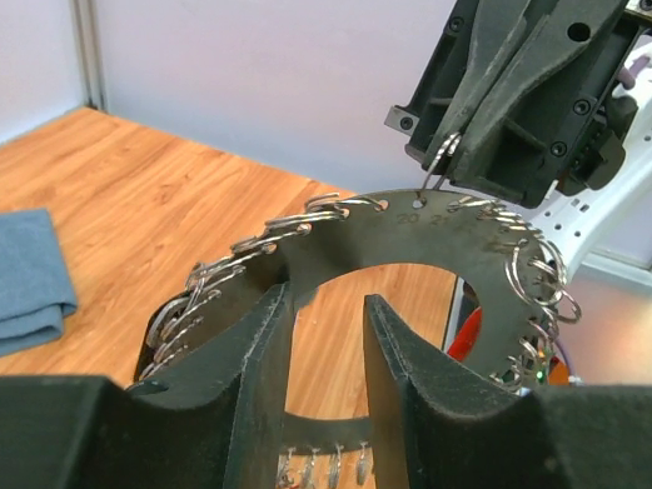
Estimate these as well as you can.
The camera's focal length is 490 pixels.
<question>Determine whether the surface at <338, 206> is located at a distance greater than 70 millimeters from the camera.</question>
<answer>Yep.</answer>
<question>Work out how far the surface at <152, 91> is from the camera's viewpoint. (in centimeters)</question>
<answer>Approximately 89 centimeters.</answer>
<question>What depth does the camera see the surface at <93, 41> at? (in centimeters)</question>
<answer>Approximately 85 centimeters.</answer>
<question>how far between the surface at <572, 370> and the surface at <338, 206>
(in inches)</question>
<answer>Approximately 21 inches.</answer>
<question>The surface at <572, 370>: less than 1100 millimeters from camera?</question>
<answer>Yep.</answer>
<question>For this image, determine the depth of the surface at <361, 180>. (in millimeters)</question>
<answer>Approximately 850 millimeters.</answer>
